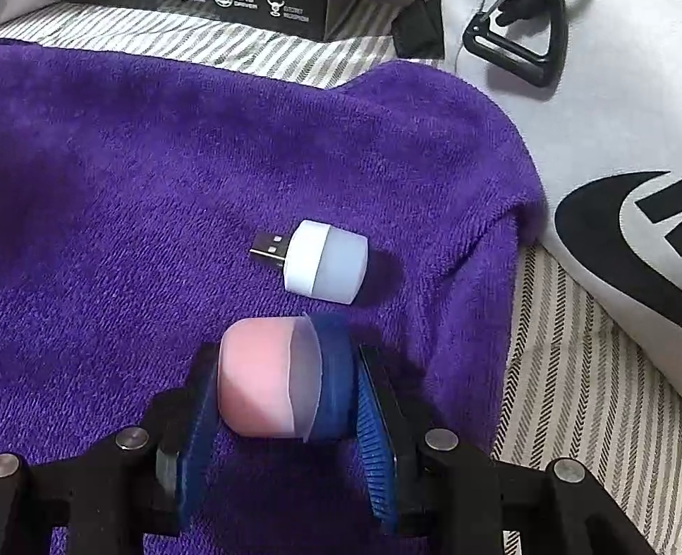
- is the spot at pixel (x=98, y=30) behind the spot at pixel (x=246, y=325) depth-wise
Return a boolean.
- true
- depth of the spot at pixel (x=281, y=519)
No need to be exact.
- approximately 11 cm
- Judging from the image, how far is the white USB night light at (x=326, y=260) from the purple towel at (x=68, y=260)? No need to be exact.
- approximately 9 cm
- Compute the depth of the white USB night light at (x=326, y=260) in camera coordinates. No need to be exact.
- approximately 13 cm
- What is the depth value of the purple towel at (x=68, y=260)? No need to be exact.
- approximately 13 cm
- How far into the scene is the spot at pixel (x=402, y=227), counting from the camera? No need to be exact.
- approximately 15 cm
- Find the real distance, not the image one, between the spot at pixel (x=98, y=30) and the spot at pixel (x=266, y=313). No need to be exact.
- approximately 24 cm
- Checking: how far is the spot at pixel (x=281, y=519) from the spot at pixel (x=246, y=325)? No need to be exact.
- approximately 6 cm
